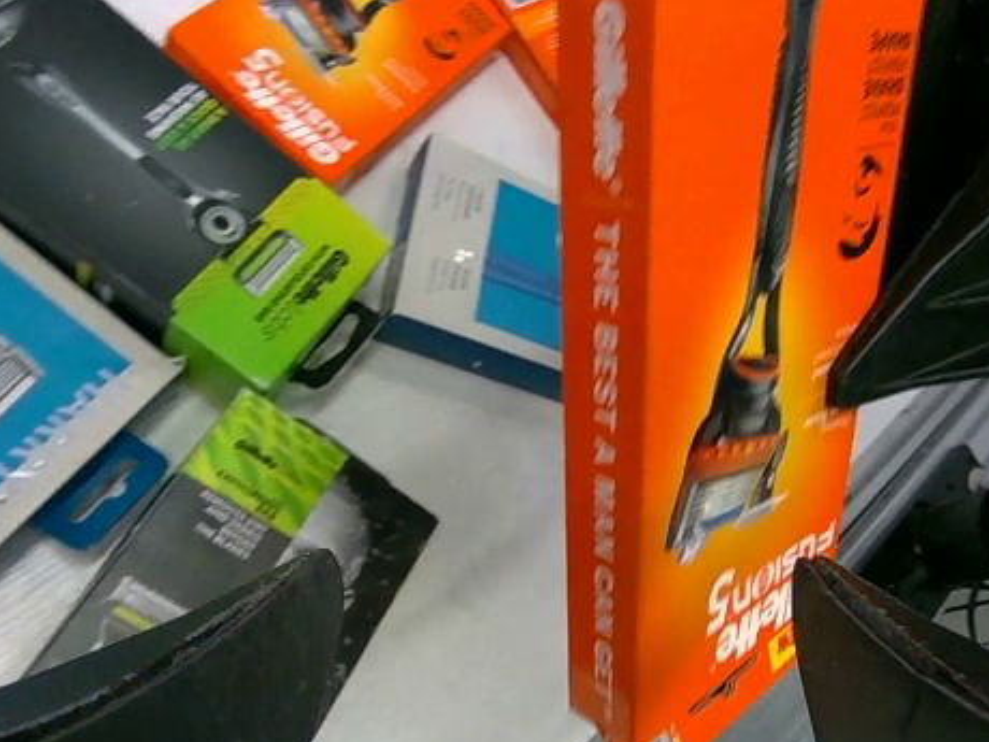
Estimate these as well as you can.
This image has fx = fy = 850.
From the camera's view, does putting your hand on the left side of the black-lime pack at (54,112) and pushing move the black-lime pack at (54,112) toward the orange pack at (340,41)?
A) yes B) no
A

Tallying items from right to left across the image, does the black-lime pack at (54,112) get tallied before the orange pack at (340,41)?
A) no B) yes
A

